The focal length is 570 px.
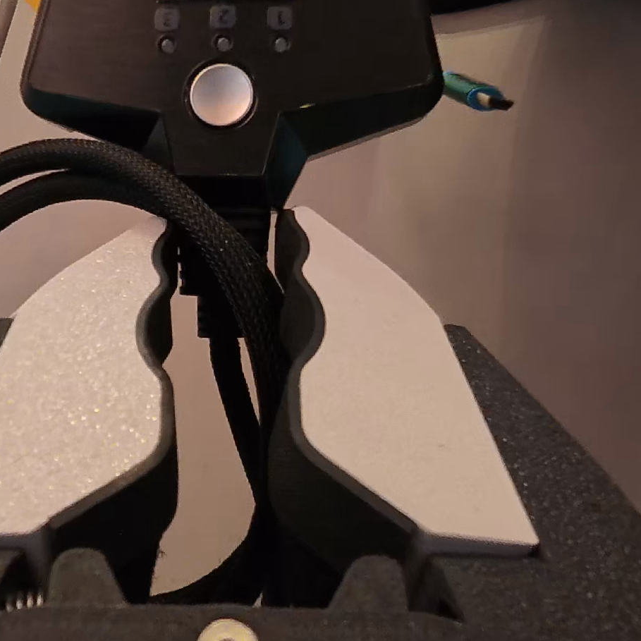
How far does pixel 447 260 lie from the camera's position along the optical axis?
371 mm

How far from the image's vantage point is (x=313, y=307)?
99 mm

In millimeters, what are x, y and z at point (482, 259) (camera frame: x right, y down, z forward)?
(95, -41, 367)

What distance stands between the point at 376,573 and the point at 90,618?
0.094 feet

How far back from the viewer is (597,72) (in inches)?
15.99

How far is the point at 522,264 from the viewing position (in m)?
0.363

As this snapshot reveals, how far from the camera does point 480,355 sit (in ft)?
0.310

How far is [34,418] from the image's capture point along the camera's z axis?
2.86 inches

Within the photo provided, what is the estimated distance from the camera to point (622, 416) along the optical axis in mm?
326

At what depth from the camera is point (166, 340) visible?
0.104 metres

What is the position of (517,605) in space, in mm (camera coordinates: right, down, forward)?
(19, 28, 65)

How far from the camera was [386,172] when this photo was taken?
0.400 meters

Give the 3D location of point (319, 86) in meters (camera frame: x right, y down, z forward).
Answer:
(-0.001, -0.054, 0.124)
